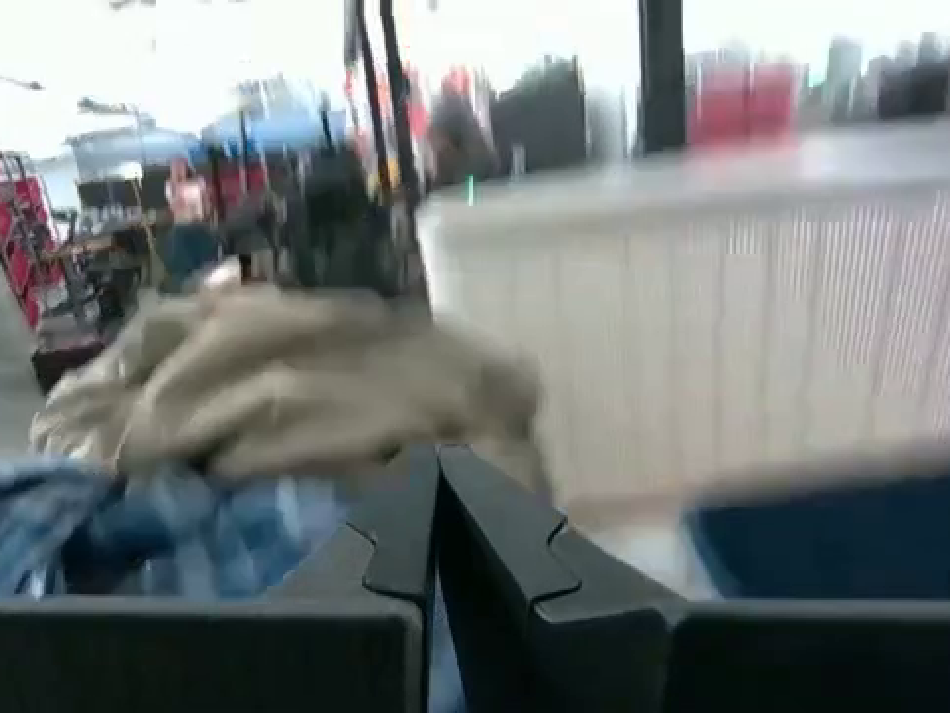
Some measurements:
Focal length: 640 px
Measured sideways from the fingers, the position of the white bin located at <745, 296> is 21.8 cm to the right.
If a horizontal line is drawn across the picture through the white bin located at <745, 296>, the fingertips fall below it.
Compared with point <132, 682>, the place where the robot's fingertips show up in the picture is higher.
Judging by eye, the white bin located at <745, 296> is 40.3 cm from the camera.
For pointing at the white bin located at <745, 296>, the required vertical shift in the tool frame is down.
